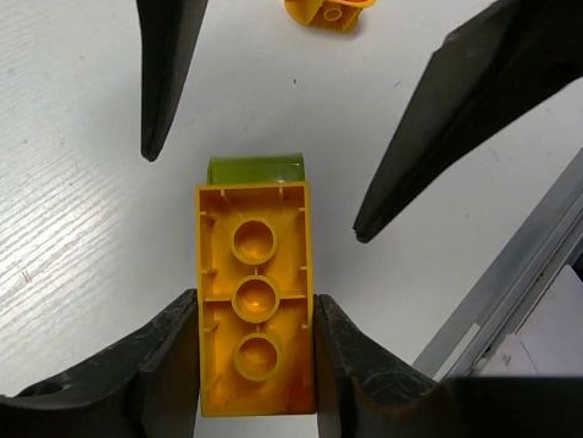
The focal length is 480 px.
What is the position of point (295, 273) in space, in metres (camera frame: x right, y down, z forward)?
(0.001, 0.016, 0.138)

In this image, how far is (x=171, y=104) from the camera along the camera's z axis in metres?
0.149

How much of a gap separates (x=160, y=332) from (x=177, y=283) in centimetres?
18.3

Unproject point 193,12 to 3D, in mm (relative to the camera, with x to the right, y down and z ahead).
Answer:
(-28, -58, 137)

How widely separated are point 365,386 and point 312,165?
0.273 metres

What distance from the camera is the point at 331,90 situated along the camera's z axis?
1.198ft

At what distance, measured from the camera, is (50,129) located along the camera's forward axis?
0.913 feet

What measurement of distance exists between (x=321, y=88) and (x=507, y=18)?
0.250m

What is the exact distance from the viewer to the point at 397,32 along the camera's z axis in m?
0.408

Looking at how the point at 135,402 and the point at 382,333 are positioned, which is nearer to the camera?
the point at 135,402

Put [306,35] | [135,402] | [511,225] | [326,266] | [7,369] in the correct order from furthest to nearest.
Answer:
[511,225]
[306,35]
[326,266]
[7,369]
[135,402]

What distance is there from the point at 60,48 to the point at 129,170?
0.087 metres

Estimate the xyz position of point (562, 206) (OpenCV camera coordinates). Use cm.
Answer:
(24.2, -1.0, 43.3)

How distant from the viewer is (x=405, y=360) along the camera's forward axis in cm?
32.8

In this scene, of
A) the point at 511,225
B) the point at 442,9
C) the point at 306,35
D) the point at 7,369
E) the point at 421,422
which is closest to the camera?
the point at 421,422

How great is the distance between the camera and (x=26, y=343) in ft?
0.797

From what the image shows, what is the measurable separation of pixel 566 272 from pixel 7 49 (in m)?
0.441

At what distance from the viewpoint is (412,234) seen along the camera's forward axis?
35.8 cm

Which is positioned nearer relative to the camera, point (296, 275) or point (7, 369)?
point (296, 275)

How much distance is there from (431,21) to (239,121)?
212 mm

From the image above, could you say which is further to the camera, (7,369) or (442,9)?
(442,9)

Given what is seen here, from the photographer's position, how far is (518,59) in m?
0.113

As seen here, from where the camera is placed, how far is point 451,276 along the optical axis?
14.27 inches
